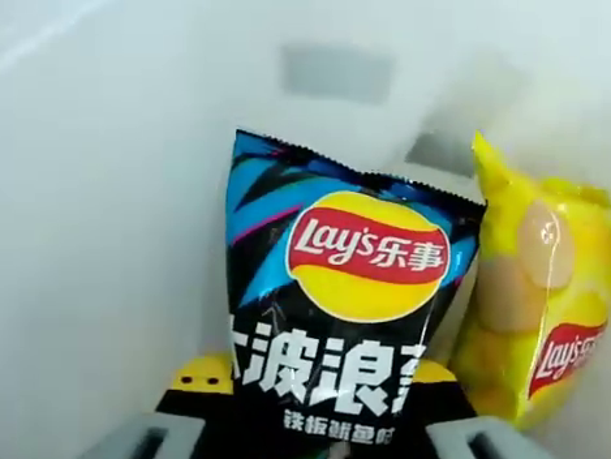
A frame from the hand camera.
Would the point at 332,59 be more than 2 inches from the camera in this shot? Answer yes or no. yes
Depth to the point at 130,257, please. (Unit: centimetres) approximately 15.4 centimetres
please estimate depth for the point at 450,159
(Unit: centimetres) approximately 12.6 centimetres
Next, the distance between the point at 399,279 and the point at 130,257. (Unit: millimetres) approximately 162 millimetres
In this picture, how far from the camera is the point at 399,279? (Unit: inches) approximately 2.9 inches
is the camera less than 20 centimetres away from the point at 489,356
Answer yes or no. yes
